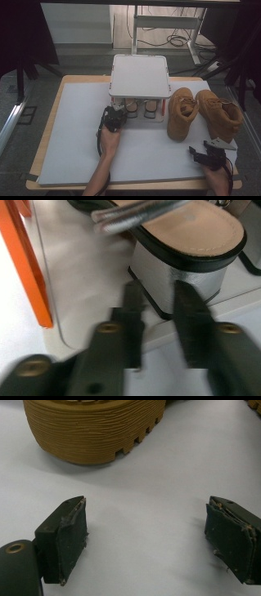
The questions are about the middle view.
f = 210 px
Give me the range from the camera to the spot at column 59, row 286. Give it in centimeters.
14.2 cm
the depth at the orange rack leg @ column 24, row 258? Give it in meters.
0.107 m
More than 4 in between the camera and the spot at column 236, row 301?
yes
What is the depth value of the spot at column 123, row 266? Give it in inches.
6.1 in
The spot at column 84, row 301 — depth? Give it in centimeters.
13.6 cm
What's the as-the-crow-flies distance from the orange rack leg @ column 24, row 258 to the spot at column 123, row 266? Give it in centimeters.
6.7 cm
